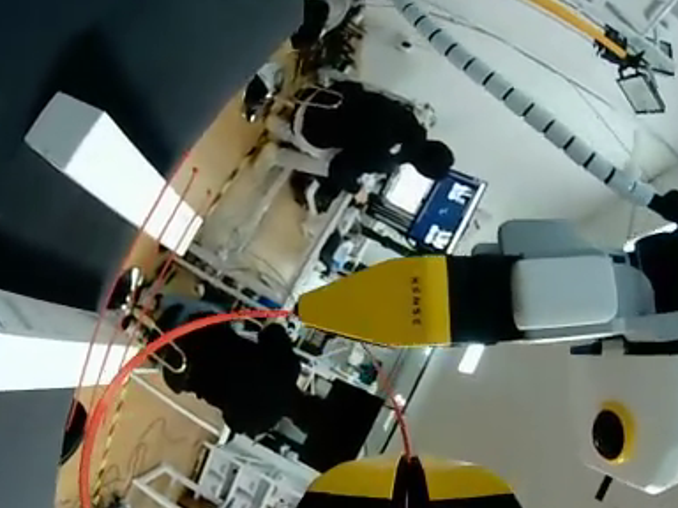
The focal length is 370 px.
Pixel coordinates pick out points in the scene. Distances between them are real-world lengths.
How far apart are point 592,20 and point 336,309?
5.814 feet

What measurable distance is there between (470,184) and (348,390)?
5.361 feet

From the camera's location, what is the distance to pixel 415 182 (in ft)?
8.486

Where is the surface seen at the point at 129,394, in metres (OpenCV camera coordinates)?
(-1.403, 0.838, 2.022)

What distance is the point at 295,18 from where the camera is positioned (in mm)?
620

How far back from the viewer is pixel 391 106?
5.720 feet

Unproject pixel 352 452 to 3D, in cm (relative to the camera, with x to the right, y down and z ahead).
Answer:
(4.2, 118.5, 201.7)

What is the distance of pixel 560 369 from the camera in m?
2.363

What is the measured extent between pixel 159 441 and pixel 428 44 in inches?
151.79

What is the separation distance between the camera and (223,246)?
2.621 m

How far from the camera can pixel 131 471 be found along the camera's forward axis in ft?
7.374

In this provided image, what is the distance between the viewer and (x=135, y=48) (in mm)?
356

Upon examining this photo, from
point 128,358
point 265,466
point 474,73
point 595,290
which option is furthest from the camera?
point 265,466

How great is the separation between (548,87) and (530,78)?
0.140m

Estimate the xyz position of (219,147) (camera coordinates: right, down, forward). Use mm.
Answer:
(-686, -603, 1976)

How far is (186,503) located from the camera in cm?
356.9

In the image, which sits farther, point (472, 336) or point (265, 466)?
point (265, 466)

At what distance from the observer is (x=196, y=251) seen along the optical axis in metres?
2.121

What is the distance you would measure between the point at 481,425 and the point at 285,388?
99.38 inches

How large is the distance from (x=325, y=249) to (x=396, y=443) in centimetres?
461.9

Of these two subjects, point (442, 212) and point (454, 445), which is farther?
point (454, 445)

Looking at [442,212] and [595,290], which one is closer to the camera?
[595,290]

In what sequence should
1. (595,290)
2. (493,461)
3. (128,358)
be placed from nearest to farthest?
1. (595,290)
2. (128,358)
3. (493,461)
